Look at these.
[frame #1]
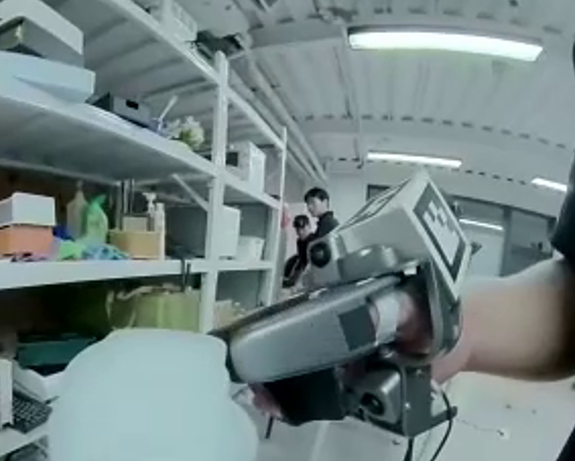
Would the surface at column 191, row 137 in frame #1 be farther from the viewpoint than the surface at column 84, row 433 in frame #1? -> yep
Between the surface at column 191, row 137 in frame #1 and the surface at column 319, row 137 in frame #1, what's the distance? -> Around 368.3 cm, point to point.
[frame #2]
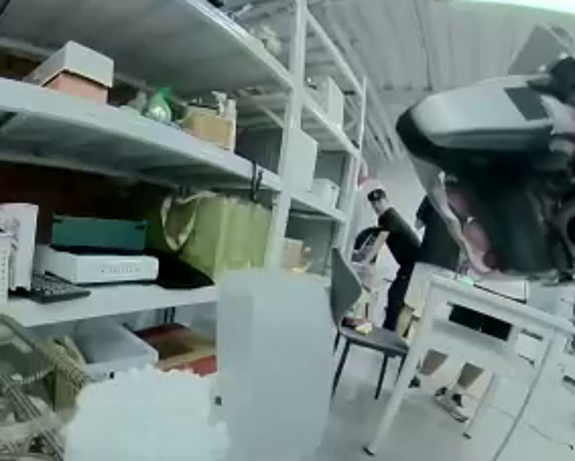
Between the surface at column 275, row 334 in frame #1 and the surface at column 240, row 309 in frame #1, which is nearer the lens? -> The nearer one is the surface at column 275, row 334 in frame #1.
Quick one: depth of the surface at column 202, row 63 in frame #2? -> Approximately 117.8 cm.
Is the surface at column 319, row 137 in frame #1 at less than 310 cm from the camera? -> nope
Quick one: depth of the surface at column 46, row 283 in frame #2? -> Roughly 51.2 cm from the viewpoint.
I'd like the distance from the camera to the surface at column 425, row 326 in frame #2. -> Around 125.2 cm.
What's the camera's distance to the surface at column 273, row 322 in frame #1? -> The depth is 14.7 cm.
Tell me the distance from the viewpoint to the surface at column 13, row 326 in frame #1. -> It's about 89.9 cm away.
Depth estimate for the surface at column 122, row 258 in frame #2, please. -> It's about 71.3 cm away.
